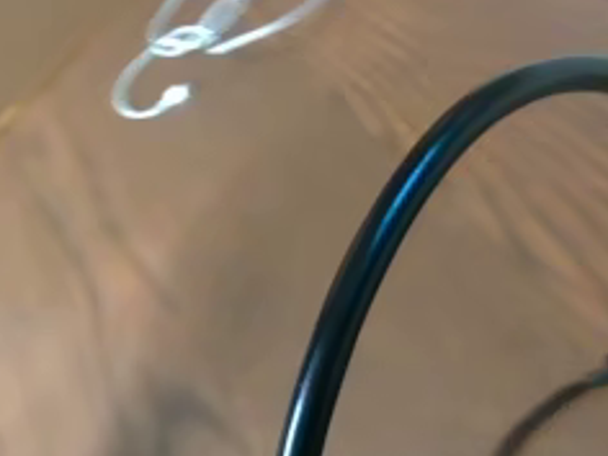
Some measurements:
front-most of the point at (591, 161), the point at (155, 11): The point at (591, 161)
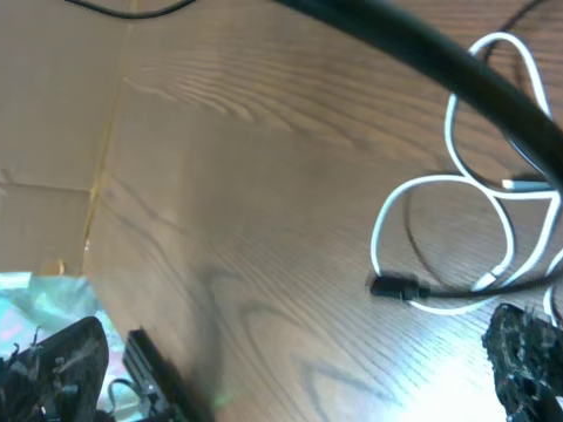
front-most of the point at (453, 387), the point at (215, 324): The point at (453, 387)
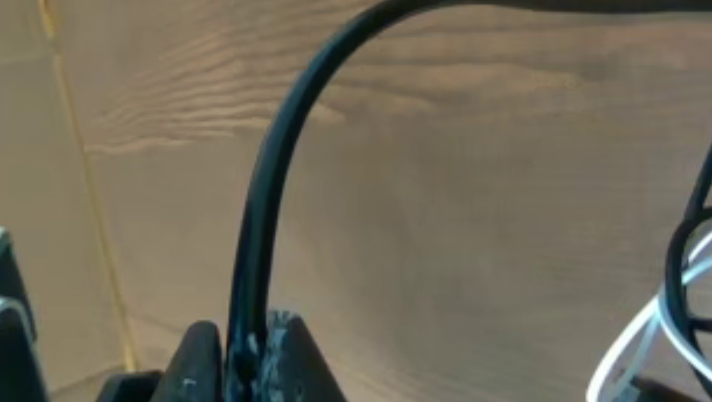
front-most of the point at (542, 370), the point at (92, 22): The point at (542, 370)
